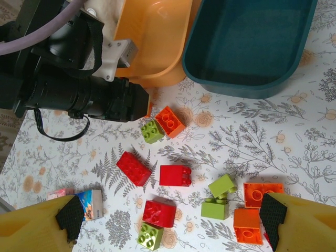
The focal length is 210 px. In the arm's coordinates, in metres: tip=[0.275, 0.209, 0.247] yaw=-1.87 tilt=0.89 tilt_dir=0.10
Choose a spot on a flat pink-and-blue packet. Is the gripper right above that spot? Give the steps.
Flat pink-and-blue packet: pixel (92, 204)
Spot straight below the gripper: (243, 201)
Error right in the picture ≈ -0.260 m
Error up in the picture ≈ 0.001 m
Picture right, in the arm's axes = (cos(yaw), sin(yaw)) = (cos(-1.87), sin(-1.87)) = (-0.295, -0.956)
Picture up, in the arm's axes = (-sin(yaw), cos(yaw)) = (0.956, -0.295)
Move = error right · picture right + error up · picture up = -0.260 · (-0.295, -0.956) + 0.001 · (0.956, -0.295) = (0.078, 0.248) m
Target = tip + move = (0.275, 0.209) + (0.078, 0.248) = (0.353, 0.457) m
Distance to move = √(0.078² + 0.248²) = 0.260 m
Lined up (within 0.02 m)? 0.260 ≥ 0.02, so no
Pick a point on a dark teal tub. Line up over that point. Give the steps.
Dark teal tub: pixel (252, 42)
Spot straight below the gripper: (243, 201)
Error right in the picture ≈ 0.052 m
Error up in the picture ≈ 0.255 m
Picture right, in the arm's axes = (cos(yaw), sin(yaw)) = (cos(-1.87), sin(-1.87)) = (-0.295, -0.956)
Picture up, in the arm's axes = (-sin(yaw), cos(yaw)) = (0.956, -0.295)
Move = error right · picture right + error up · picture up = 0.052 · (-0.295, -0.956) + 0.255 · (0.956, -0.295) = (0.228, -0.125) m
Target = tip + move = (0.275, 0.209) + (0.228, -0.125) = (0.503, 0.084) m
Distance to move = √(0.228² + (-0.125)²) = 0.260 m
Lined up before the move (within 0.02 m)? 0.260 ≥ 0.02, so no
